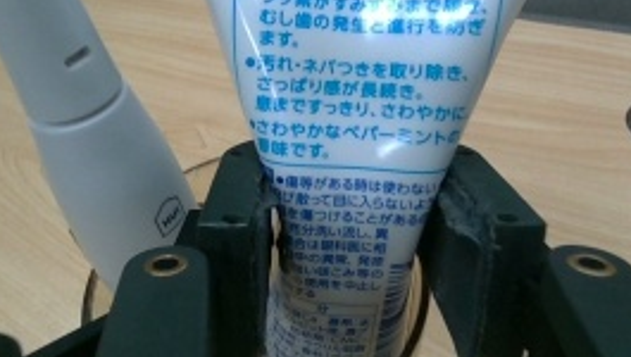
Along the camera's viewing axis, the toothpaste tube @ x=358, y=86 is 80 mm out.
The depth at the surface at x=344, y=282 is 94 mm.
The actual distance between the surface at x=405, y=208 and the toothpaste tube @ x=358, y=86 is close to 22 mm.
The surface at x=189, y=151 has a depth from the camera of 294 mm.
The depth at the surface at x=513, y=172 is 260 mm.
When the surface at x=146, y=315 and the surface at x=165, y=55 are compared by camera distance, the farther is the surface at x=165, y=55.
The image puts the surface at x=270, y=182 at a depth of 89 mm.
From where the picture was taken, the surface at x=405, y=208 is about 88 mm away.
